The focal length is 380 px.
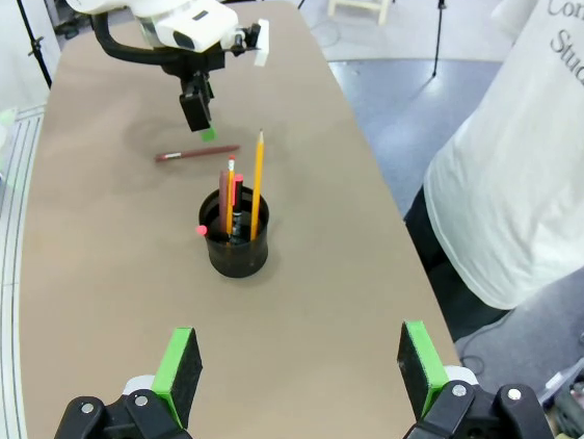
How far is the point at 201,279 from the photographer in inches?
19.61

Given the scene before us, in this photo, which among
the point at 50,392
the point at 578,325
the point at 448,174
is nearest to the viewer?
the point at 50,392

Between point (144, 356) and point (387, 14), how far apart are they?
301.4 centimetres

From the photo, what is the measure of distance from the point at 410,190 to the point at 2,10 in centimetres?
206.8

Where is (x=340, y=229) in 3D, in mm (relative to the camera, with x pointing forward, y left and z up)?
(551, -70, -14)

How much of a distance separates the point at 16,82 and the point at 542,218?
1972 mm

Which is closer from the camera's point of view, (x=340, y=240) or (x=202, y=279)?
(x=202, y=279)

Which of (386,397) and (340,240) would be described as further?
(340,240)

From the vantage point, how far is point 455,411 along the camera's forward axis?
0.271 feet

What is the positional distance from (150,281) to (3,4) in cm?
152.5

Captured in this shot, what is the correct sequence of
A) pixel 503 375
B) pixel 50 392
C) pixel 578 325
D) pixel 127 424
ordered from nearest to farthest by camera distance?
pixel 127 424 < pixel 50 392 < pixel 503 375 < pixel 578 325

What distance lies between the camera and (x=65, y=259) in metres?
0.495

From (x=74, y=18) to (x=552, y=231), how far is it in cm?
326.7

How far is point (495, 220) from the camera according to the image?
1.730 ft

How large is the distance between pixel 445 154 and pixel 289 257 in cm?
35.8

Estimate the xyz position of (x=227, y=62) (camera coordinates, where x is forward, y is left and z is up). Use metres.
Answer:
(0.731, 0.134, 0.323)

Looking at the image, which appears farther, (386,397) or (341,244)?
(341,244)

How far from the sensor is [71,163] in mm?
582

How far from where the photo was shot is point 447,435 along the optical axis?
0.075 meters

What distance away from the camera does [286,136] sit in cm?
63.5

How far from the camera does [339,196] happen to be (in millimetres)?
581

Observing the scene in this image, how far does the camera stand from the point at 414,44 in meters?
2.462

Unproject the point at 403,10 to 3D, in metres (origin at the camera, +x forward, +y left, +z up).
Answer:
(2.726, -0.921, 1.731)
